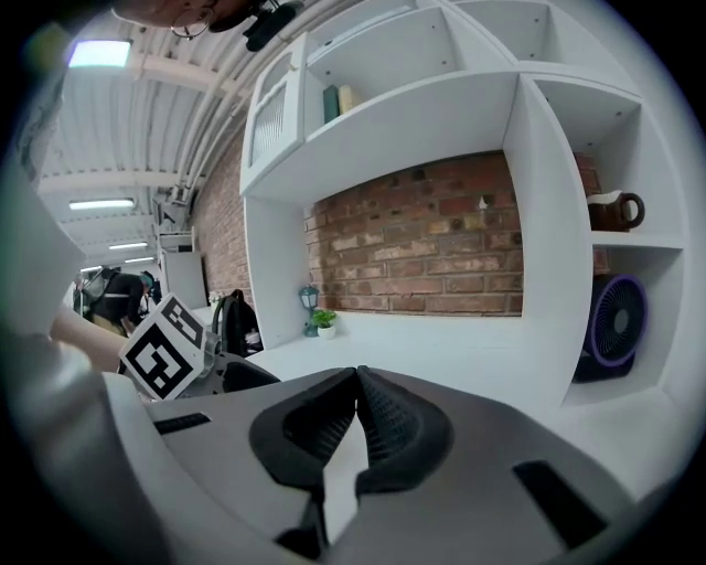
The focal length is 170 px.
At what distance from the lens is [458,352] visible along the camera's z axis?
37.8 cm

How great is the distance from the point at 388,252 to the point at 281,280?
395 mm

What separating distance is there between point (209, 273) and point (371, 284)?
245.4 centimetres

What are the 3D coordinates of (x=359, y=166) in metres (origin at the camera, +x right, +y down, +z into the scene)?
(0.008, -0.323, 0.401)

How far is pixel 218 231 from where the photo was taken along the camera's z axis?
4.829 feet

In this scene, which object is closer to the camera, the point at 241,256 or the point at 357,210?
the point at 357,210

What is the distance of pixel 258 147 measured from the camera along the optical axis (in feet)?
1.257

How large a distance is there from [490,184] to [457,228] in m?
0.171

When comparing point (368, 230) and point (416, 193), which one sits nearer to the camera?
point (416, 193)

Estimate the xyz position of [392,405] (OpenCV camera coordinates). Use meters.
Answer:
(0.017, 0.059, 0.069)

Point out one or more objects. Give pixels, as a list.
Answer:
- purple fan (616, 326)
- jug (613, 210)

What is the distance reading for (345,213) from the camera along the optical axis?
2.070ft

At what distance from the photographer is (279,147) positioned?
30.5 cm

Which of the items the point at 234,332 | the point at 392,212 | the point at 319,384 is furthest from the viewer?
the point at 234,332

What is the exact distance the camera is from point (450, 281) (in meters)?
0.475

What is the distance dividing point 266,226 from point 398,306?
0.540 metres

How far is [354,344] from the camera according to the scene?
1.687ft

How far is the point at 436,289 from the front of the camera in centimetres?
50.1
